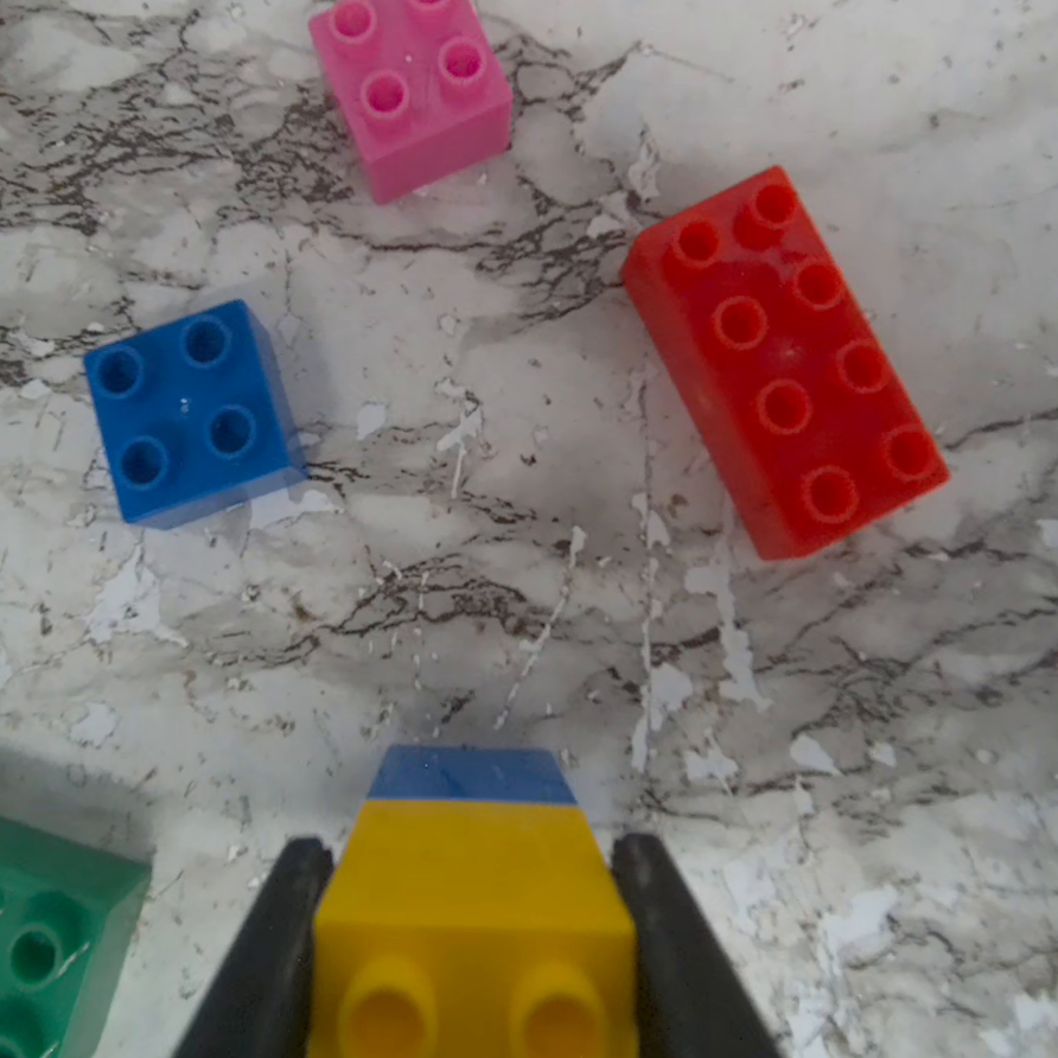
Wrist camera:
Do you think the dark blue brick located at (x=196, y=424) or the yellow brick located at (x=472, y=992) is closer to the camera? yellow brick
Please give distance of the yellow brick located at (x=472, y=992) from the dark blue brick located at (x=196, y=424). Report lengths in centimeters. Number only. 9.9
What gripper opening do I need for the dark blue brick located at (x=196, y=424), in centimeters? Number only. 3.3
